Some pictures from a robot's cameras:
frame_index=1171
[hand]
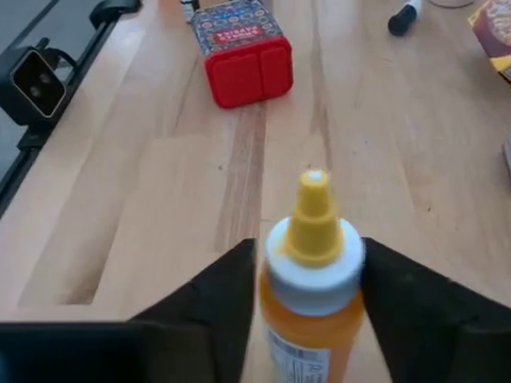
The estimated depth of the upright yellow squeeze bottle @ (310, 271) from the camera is 8.9 cm.
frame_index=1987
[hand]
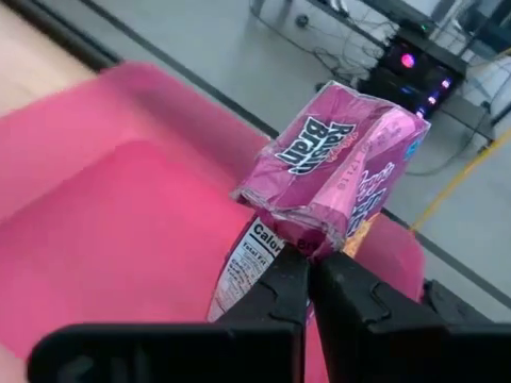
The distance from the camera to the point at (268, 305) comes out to 6.4 cm.
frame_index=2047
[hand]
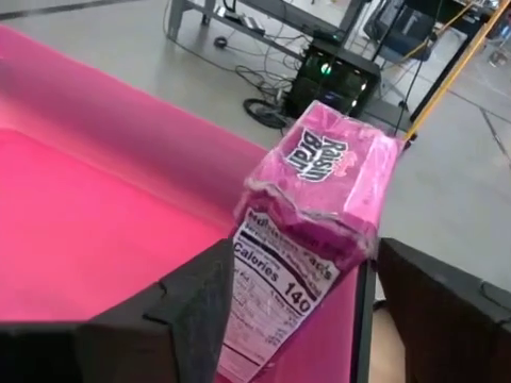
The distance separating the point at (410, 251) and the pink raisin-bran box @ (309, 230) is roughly 2.8 cm.
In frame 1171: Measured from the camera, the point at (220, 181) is 24.1 cm away.
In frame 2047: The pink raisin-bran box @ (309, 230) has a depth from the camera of 10.2 cm.
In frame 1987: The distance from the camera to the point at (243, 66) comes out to 214.6 cm.
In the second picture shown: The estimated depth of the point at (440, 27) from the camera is 216.8 cm.
